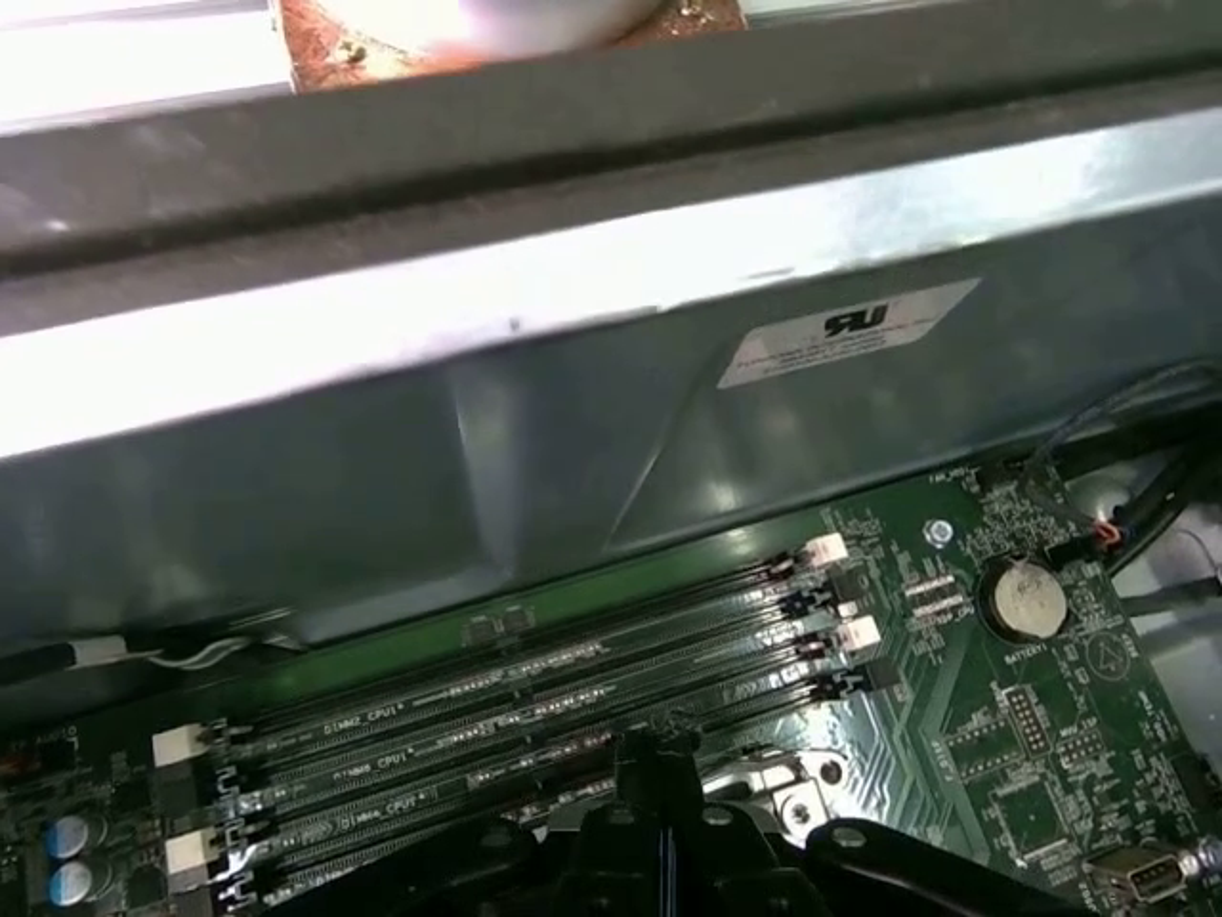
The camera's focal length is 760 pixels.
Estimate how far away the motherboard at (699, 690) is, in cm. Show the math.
Actual span ≈ 24.8 cm
Endpoints: (176, 692), (1161, 690)
Apparent span = sqrt((1161 - 176)^2 + (692 - 690)^2) = 985 px
Distance from the camera = focal length * actual span / apparent span = 760 * 24.8 / 985 = 19.1 cm
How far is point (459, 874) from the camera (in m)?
0.100
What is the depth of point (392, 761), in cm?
17.1
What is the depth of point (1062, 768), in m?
0.191
